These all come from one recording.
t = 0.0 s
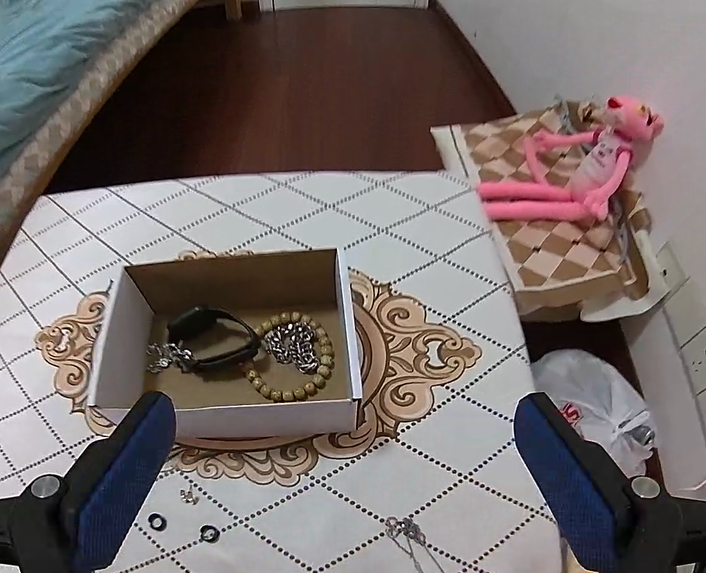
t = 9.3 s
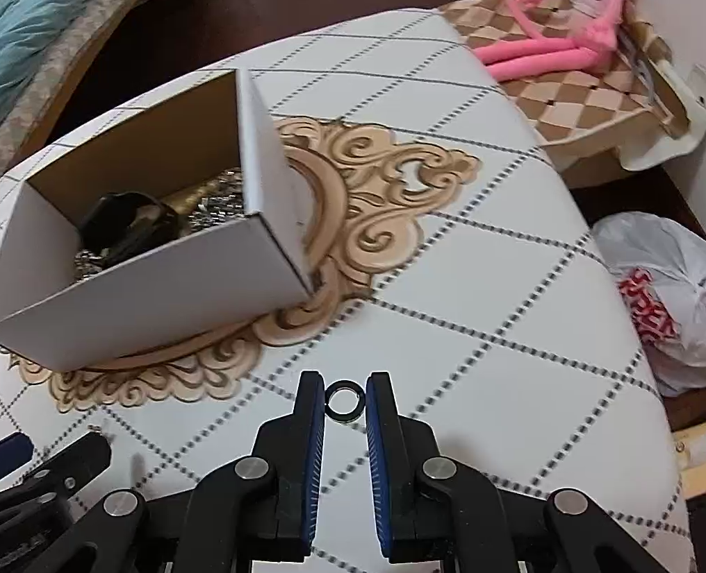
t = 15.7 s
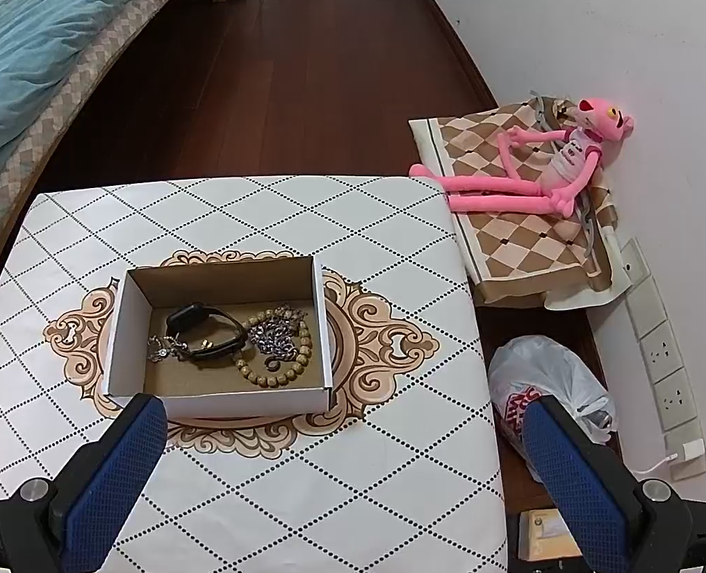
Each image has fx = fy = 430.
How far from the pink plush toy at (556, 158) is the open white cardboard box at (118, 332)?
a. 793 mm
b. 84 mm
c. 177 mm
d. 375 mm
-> a.
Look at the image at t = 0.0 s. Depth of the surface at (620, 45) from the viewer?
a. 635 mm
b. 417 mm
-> a.
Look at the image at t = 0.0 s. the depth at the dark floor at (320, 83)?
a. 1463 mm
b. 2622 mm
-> a.
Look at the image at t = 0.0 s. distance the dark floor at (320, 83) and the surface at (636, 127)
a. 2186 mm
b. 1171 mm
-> b.
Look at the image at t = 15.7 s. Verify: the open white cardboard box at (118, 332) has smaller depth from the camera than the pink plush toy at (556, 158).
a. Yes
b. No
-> a.
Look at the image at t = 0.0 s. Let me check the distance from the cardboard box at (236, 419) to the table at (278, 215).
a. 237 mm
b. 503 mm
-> a.
